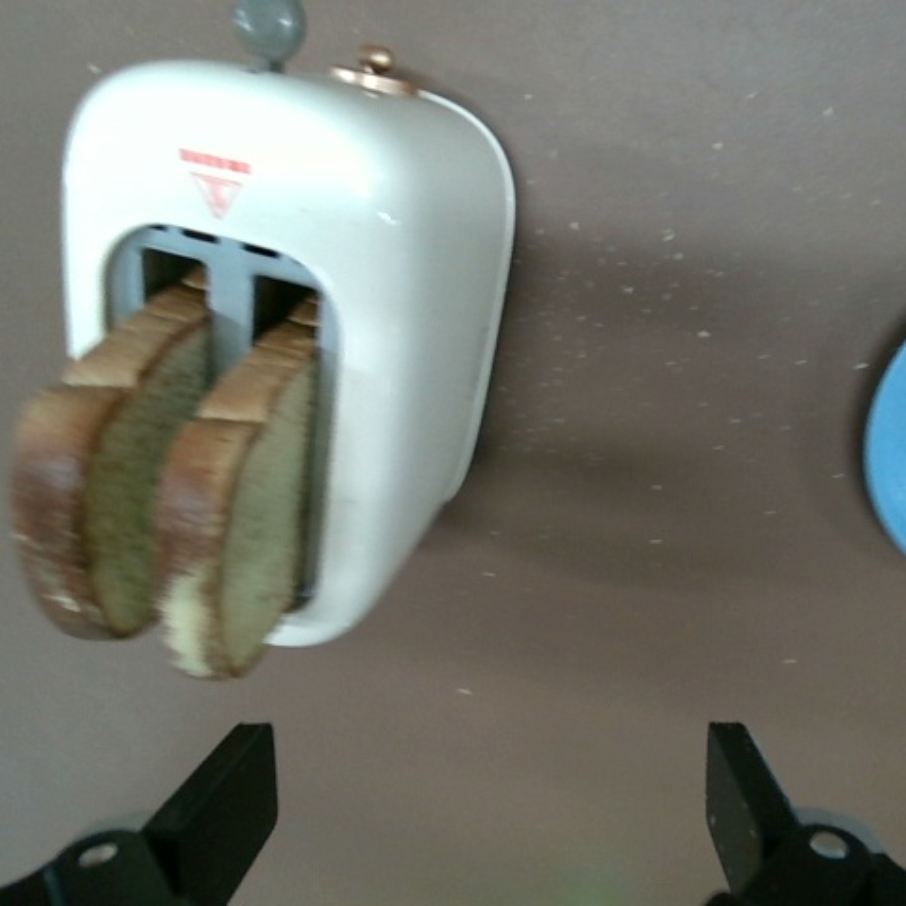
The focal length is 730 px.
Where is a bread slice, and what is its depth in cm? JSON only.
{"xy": [95, 435], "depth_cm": 20.6}
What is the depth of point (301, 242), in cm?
23.6
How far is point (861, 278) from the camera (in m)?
0.365
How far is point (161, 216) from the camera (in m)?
0.240
